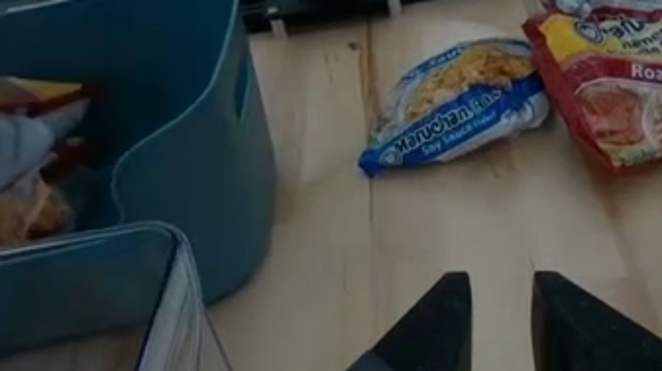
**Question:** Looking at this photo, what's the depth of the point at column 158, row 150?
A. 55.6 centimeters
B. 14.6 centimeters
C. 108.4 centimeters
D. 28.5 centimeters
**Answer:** D.

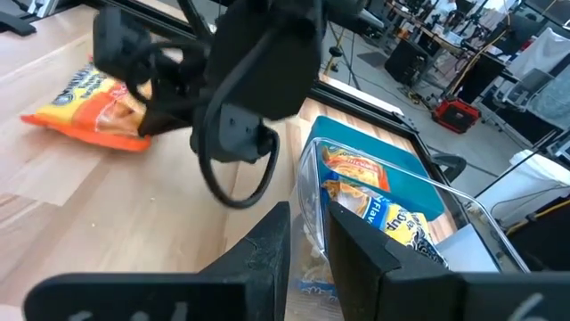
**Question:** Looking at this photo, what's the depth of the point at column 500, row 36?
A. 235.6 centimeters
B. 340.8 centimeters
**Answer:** B.

